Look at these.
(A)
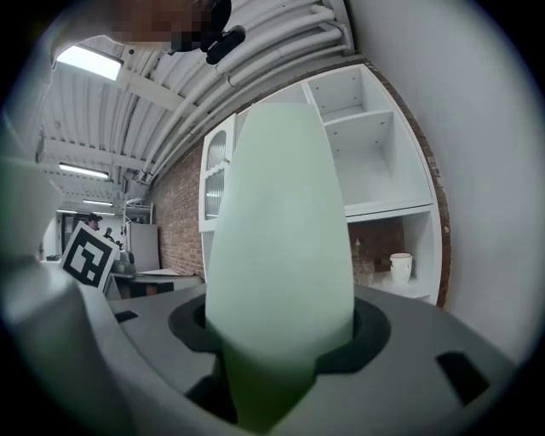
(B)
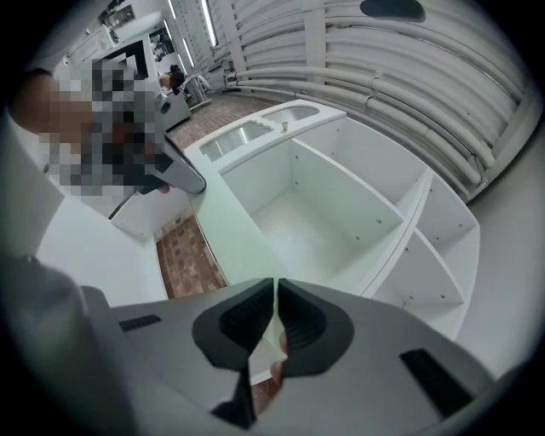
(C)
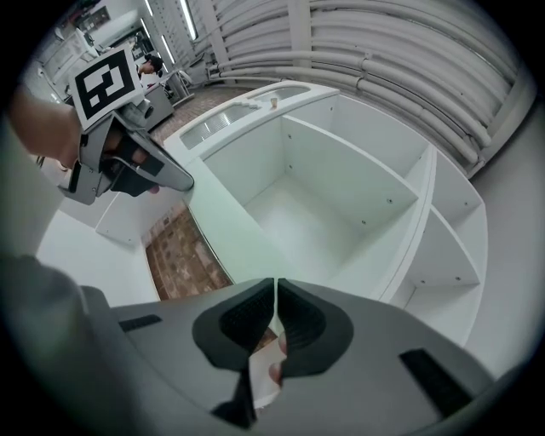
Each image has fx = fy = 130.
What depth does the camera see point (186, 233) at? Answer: About 54.8 centimeters.
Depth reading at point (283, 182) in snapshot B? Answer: About 52.0 centimeters.
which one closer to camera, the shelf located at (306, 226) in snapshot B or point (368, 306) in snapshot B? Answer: Point (368, 306) in snapshot B.
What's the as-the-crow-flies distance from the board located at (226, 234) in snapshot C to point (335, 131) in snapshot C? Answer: About 64.4 centimeters.
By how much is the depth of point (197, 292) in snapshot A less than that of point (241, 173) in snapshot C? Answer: 29.6 centimeters.
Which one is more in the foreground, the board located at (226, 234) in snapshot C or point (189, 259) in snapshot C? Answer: The board located at (226, 234) in snapshot C.
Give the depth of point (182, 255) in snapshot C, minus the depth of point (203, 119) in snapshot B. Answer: -95.8 centimeters.
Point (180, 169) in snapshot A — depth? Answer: About 162.1 centimeters.
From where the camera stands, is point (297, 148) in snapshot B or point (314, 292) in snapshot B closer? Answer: Point (314, 292) in snapshot B.
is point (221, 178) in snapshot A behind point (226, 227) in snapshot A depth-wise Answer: Yes.
